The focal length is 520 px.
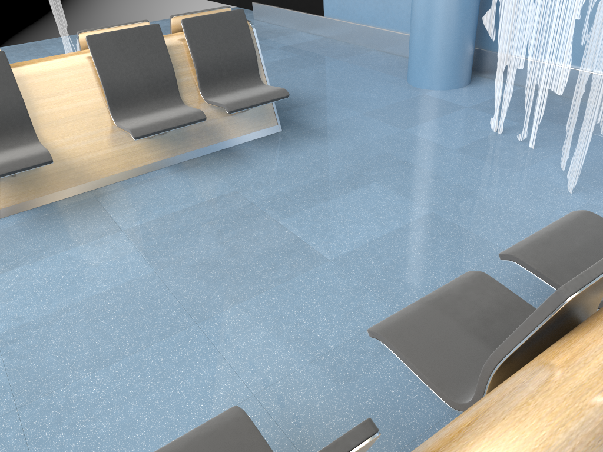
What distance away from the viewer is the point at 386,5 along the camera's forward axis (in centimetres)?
578

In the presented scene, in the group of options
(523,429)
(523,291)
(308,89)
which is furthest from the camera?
(308,89)

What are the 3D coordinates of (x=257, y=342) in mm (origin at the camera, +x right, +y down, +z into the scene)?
(-183, 484, 2173)

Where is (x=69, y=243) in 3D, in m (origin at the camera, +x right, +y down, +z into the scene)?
(-1.29, 0.10, 2.90)

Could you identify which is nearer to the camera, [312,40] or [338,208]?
[338,208]

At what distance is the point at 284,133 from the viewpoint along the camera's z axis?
4.09 m

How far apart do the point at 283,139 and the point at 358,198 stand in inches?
42.4

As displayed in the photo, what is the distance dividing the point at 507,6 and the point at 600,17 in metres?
0.88

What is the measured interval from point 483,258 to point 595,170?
4.24 ft

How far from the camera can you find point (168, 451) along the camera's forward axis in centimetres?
131

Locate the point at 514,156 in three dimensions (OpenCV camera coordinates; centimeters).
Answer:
(143, -47, 352)

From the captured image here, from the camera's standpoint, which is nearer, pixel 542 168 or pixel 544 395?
pixel 544 395

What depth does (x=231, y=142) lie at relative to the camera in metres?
3.92

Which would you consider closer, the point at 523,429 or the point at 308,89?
the point at 523,429

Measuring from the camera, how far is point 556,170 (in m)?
3.32

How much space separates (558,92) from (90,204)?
3033 millimetres

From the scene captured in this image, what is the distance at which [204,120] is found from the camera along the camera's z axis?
3399 mm

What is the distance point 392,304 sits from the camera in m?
2.33

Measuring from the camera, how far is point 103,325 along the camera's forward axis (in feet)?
7.59

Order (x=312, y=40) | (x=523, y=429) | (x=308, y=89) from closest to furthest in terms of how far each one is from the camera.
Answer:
(x=523, y=429)
(x=308, y=89)
(x=312, y=40)

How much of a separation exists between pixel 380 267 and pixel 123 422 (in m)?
1.33

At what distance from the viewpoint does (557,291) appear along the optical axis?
1.00 m

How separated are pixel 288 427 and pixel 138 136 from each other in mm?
2074
